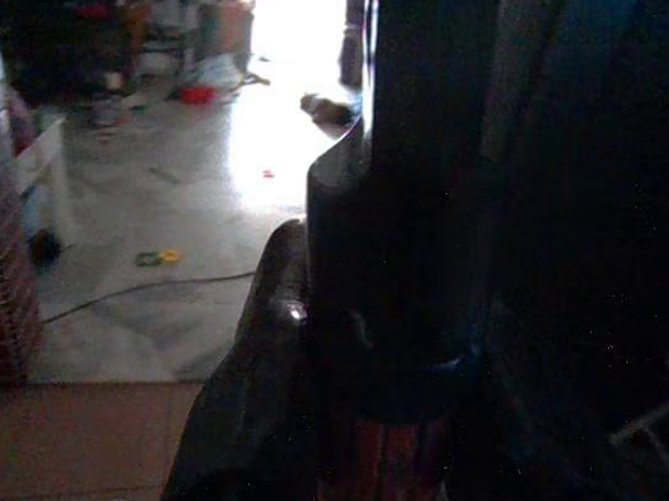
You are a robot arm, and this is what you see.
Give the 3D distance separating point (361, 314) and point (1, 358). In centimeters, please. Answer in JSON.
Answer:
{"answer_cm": 122.3}
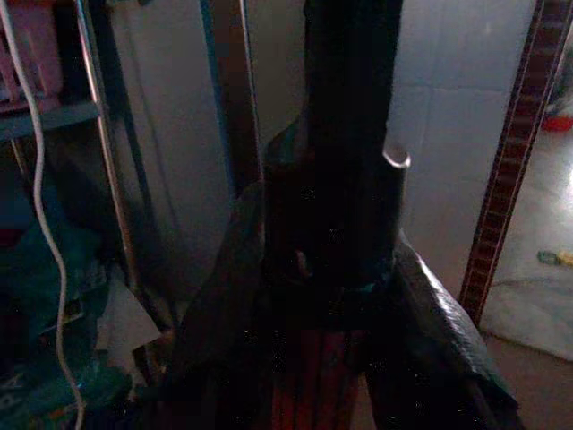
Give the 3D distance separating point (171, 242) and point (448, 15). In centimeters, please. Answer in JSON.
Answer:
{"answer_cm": 78.3}
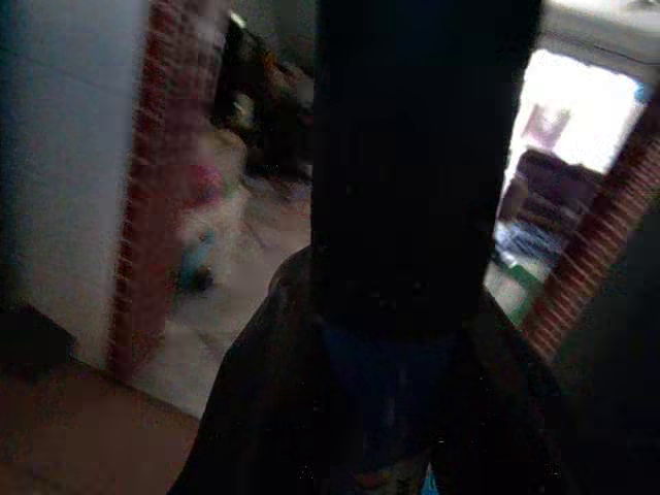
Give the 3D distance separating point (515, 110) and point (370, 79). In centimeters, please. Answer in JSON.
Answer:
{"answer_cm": 2.4}
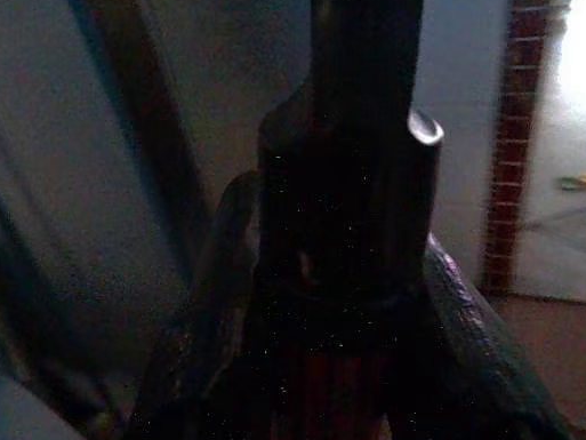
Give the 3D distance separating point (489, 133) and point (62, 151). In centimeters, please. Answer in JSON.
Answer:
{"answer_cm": 80.3}
